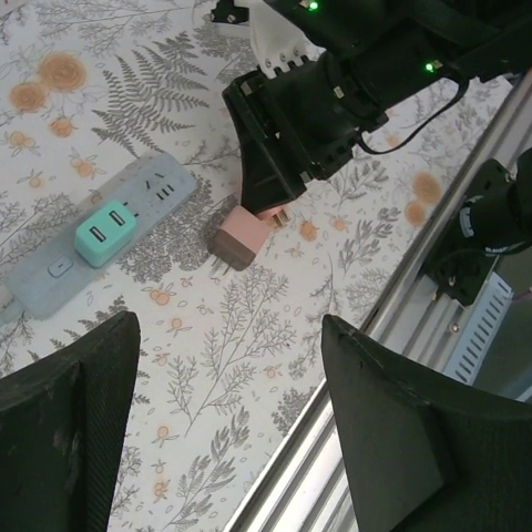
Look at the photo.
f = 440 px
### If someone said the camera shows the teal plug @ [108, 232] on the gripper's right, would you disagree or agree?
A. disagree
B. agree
A. disagree

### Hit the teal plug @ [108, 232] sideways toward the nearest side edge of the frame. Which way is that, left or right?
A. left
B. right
A. left

